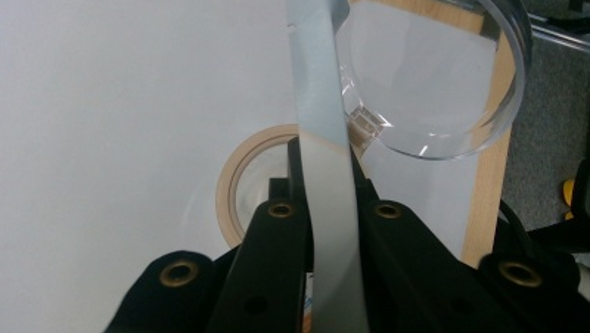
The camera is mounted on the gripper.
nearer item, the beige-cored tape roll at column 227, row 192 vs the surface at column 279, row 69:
beige-cored tape roll at column 227, row 192
